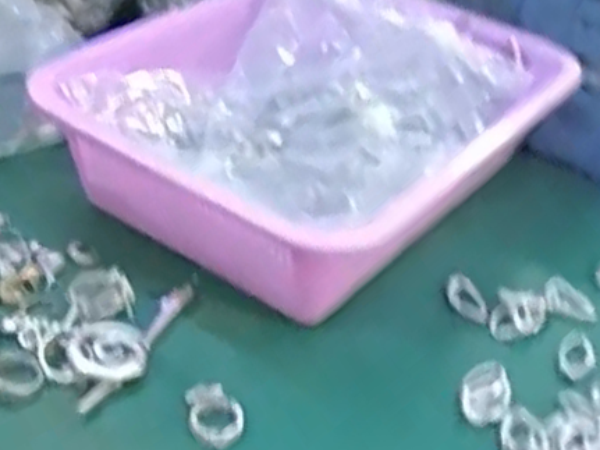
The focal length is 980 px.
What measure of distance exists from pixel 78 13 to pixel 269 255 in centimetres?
29.1

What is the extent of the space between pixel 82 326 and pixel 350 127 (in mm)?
198

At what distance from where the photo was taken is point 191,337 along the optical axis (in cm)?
49.1

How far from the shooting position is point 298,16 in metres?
0.656

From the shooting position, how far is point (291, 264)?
470 millimetres

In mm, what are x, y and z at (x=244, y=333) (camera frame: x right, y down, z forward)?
(-28, 55, 500)

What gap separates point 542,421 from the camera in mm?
469

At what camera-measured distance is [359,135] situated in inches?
22.50

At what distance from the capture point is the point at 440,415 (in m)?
0.469

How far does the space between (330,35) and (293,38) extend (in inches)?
1.52

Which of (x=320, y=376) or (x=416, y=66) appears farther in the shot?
(x=416, y=66)

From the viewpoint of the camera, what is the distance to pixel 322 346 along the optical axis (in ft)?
1.646

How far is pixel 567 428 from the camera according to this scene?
0.465 m

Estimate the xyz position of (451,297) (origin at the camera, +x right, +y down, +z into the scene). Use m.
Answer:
(0.084, 0.040, 0.544)

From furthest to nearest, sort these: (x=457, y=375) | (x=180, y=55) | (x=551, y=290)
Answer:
1. (x=180, y=55)
2. (x=551, y=290)
3. (x=457, y=375)

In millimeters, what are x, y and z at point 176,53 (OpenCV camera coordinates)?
(-77, -107, 613)

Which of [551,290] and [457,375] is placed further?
[551,290]

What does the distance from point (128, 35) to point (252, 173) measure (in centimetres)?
11.3

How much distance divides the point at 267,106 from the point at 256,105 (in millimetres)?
10

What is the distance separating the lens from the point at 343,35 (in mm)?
626

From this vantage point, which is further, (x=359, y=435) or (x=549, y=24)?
(x=549, y=24)

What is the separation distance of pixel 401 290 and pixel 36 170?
231 millimetres

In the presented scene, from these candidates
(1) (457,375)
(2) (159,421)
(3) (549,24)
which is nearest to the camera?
(2) (159,421)
